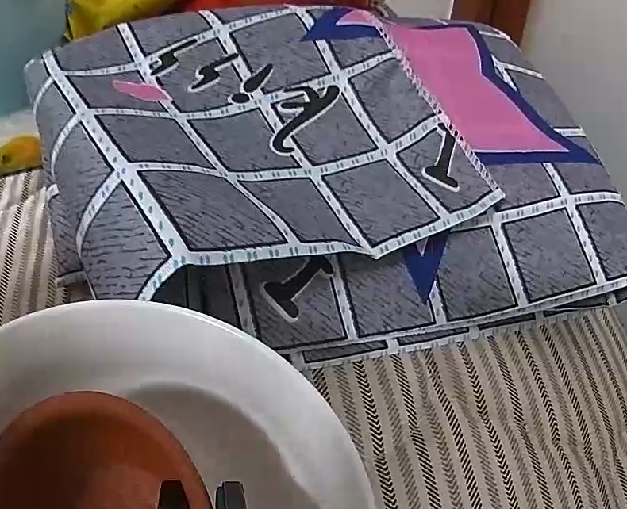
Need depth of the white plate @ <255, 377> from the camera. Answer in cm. I'd estimate 11.0 centimetres.
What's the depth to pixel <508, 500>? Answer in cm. It's roughly 15.1 centimetres from the lens.
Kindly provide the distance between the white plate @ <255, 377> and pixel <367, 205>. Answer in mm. Best guess: 100 millimetres.
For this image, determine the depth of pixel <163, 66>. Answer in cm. 20.4 centimetres or so.
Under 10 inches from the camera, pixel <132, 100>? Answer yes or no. yes
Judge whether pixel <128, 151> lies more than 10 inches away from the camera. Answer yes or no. no
